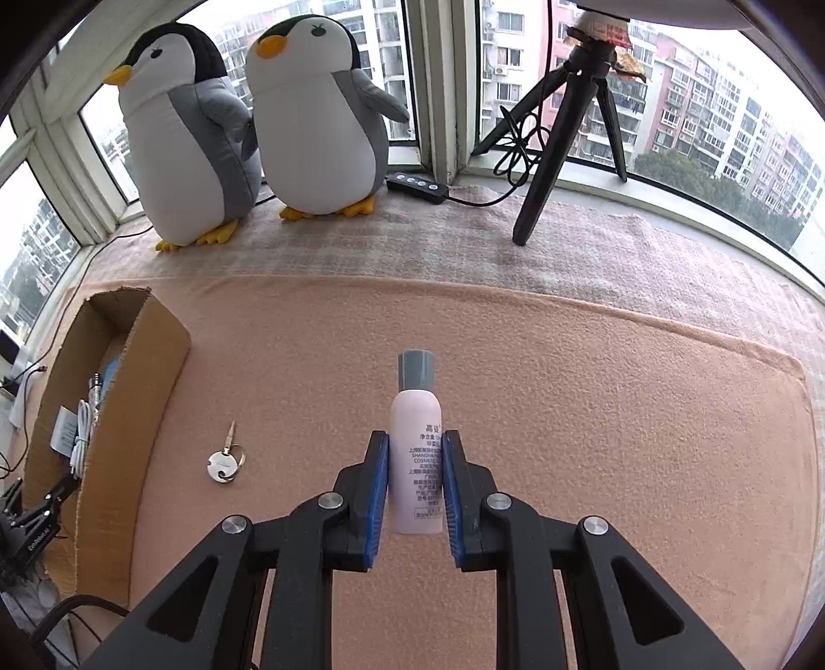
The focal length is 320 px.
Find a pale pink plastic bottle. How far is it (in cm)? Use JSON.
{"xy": [416, 410], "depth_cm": 11.5}
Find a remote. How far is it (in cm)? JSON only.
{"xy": [411, 184], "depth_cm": 29.6}
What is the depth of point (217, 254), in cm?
29.0
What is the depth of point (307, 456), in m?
0.178
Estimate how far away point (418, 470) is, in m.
0.107
